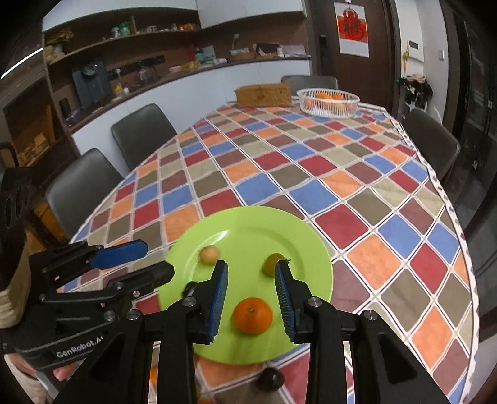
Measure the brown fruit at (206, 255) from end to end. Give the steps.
Actual size: about 2.8 cm
Edges: (198, 255), (220, 255)
Apparent size = 220 - 198 = 22 px
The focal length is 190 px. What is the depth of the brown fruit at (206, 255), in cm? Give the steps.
Depth = focal length * actual size / apparent size = 190 * 2.8 / 22 = 24.2 cm
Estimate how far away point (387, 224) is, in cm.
25.5
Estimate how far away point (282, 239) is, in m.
0.26
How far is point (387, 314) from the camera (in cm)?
16.5
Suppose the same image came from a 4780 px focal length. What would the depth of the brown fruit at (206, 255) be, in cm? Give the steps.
Depth = focal length * actual size / apparent size = 4780 * 2.8 / 22 = 608.4 cm
